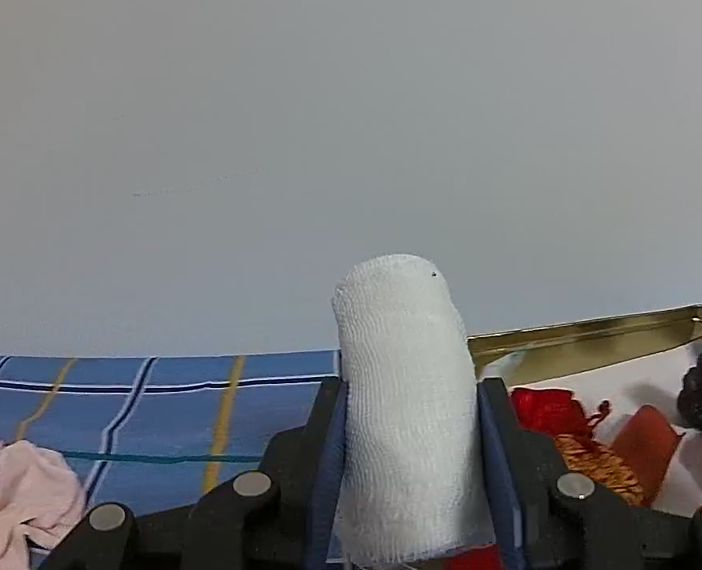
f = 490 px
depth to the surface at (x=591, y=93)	0.311 meters
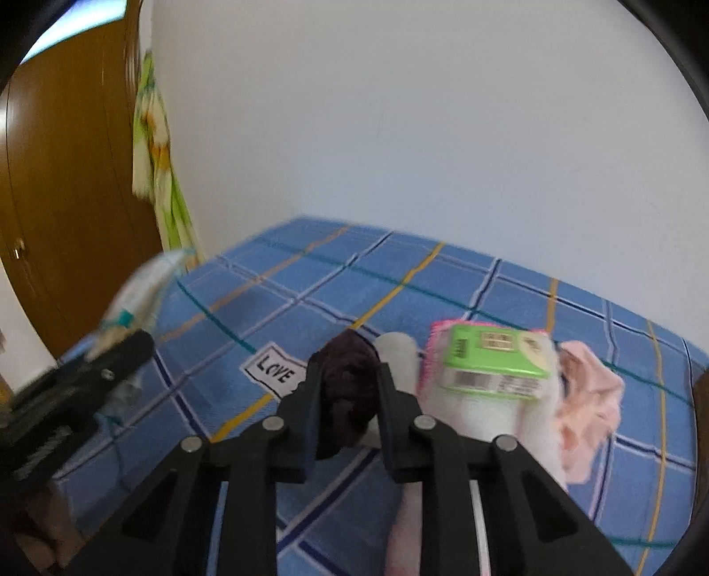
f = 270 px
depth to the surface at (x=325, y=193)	0.423 meters
